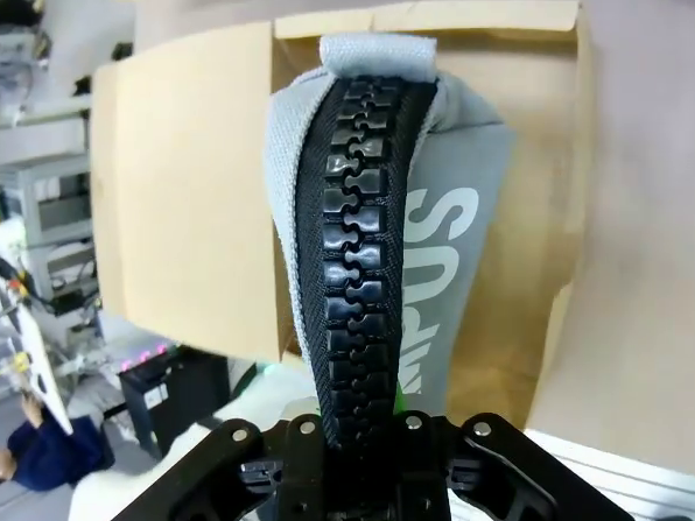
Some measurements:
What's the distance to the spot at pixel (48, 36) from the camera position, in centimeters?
around 223.6 centimeters
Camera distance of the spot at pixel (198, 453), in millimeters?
around 92 millimeters
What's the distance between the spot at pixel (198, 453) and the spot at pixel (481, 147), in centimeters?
around 11.7 centimeters
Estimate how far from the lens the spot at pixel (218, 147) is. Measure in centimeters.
around 27.6 centimeters
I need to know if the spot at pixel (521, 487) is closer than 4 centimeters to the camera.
no
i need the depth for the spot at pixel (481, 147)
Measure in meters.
around 0.124 meters
